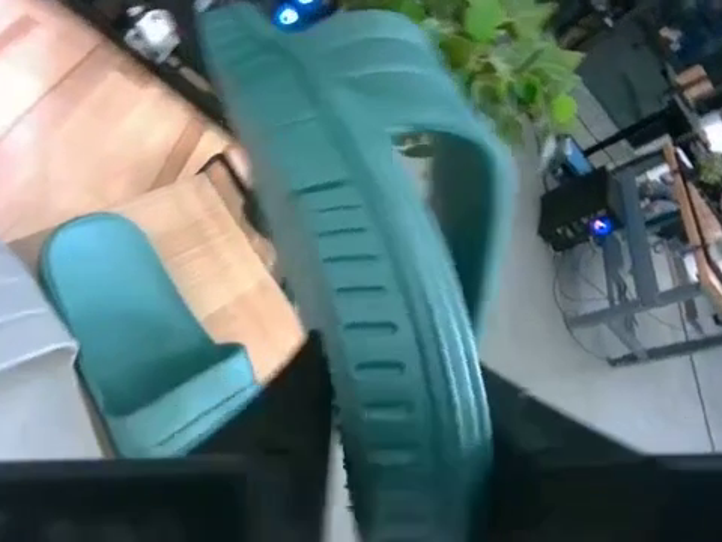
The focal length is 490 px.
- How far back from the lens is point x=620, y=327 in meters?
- 3.366 metres
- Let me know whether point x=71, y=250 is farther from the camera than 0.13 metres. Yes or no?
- yes
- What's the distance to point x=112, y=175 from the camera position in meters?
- 0.549 metres
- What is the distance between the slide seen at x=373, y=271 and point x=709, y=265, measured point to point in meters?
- 3.583 metres
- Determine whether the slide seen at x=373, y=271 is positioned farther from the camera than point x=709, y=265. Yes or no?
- no
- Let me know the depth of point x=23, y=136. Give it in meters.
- 0.495 metres
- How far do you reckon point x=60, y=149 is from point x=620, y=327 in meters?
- 3.558 metres
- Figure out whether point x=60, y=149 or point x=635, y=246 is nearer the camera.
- point x=60, y=149
